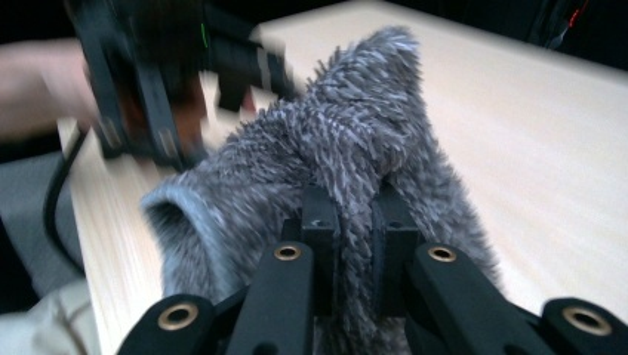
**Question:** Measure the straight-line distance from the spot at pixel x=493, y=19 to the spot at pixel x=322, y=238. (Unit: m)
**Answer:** 1.677 m

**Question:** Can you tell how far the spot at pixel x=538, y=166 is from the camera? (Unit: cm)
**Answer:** 28.9 cm

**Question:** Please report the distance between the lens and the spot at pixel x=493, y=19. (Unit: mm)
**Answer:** 1385 mm

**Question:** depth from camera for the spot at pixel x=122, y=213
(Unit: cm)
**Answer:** 26.6 cm

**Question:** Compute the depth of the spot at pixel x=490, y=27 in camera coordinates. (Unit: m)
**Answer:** 1.407 m

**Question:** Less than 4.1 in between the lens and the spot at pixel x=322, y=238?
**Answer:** yes

